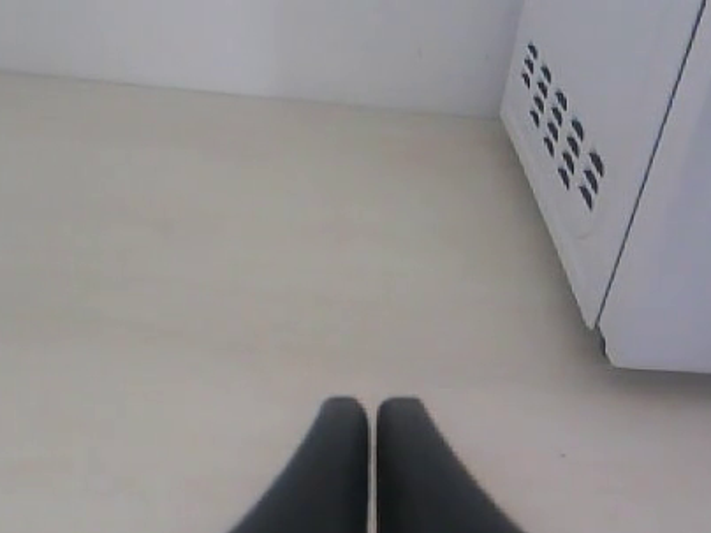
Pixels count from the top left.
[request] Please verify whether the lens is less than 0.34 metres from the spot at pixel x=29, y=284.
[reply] No.
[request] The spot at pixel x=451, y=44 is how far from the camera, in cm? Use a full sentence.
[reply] The estimated depth of the spot at pixel x=451, y=44 from the camera is 64.7 centimetres.
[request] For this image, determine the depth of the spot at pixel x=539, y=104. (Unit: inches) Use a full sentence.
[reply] Relative to the camera, the spot at pixel x=539, y=104 sits at a depth of 22.2 inches.
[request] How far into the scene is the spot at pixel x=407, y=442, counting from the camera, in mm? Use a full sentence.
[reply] In this image, the depth of the spot at pixel x=407, y=442 is roughly 98 millimetres.
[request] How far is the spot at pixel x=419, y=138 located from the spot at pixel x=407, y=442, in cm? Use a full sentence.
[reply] Measured point to point, the spot at pixel x=419, y=138 and the spot at pixel x=407, y=442 are 56.5 centimetres apart.
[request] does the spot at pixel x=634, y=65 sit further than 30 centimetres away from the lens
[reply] Yes.
